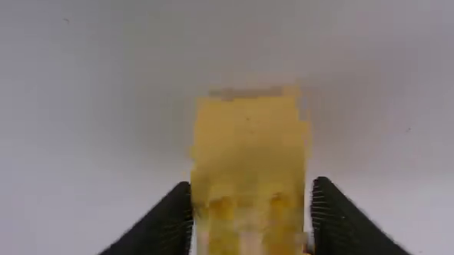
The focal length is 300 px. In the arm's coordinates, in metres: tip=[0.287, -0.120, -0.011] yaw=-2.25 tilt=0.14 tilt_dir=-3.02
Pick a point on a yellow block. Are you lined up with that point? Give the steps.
Yellow block: at (250, 149)
Where the gripper would land: (253, 196)
Gap right in the picture ≈ -0.001 m
Gap up in the picture ≈ 0.021 m
Picture right, in the arm's axes = (cos(yaw), sin(yaw)) = (cos(-2.25), sin(-2.25)) = (-0.628, -0.778)
Picture up, in the arm's axes = (-sin(yaw), cos(yaw)) = (0.778, -0.628)
Move = gap right × picture right + gap up × picture up = -0.001 × (-0.628, -0.778) + 0.021 × (0.778, -0.628) = (0.017, -0.012) m
Target = tip + move = (0.287, -0.120) + (0.017, -0.012) = (0.304, -0.132) m
Length of the move = √(0.017² + (-0.012)²) = 0.021 m
Lined up (within 0.02 m)? 0.021 ≥ 0.02, so no
